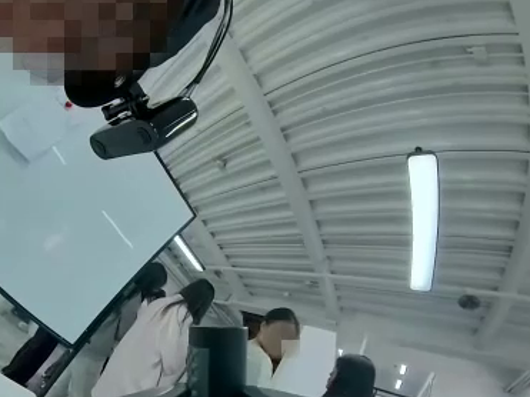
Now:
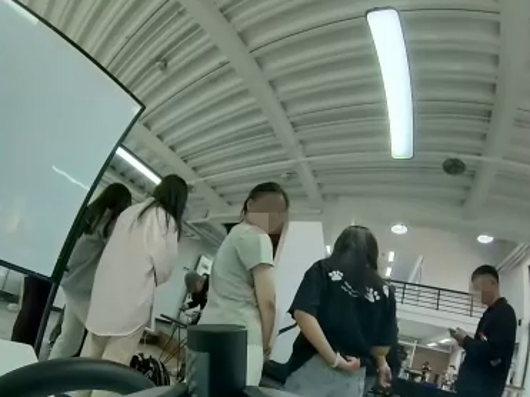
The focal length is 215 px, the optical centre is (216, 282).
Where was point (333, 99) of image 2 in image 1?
[364, 226]
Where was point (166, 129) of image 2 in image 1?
[212, 217]
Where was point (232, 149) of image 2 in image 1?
[264, 249]
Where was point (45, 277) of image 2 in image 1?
[66, 342]
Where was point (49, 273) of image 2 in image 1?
[72, 340]
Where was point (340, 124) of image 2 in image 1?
[367, 249]
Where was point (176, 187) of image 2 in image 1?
[204, 292]
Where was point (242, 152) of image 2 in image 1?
[273, 254]
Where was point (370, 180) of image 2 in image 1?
[388, 302]
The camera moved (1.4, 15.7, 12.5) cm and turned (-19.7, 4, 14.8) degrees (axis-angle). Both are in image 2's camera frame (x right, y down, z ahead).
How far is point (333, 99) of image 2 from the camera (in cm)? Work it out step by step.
In image 1: (364, 226)
Lens distortion: too large to triangulate
Estimated depth ~ 134.4 cm
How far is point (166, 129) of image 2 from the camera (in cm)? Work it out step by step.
In image 1: (212, 217)
Lens distortion: too large to triangulate
Estimated depth ~ 235.2 cm
